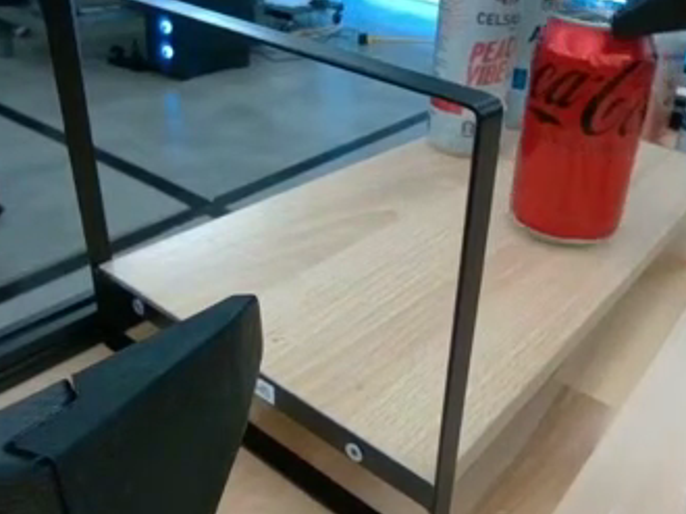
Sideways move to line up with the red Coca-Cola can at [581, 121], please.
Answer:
Right: 6.6 centimetres
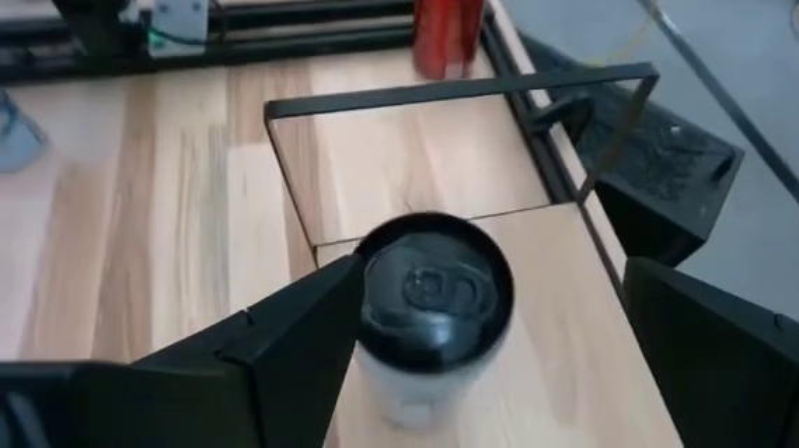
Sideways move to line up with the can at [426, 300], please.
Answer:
Left: 1.9 centimetres
